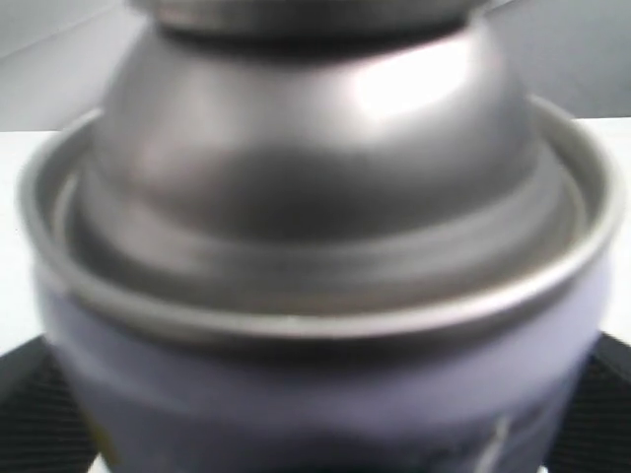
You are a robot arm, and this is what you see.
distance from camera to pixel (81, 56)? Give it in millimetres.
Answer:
approximately 569 mm
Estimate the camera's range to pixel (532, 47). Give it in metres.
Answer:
approximately 0.605 m
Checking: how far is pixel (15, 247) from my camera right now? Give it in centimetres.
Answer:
approximately 25.5 cm
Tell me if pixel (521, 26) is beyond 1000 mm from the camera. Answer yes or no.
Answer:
no
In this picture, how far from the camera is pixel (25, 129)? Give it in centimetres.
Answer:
approximately 61.8 cm
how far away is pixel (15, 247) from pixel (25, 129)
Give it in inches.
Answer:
approximately 17.2 in
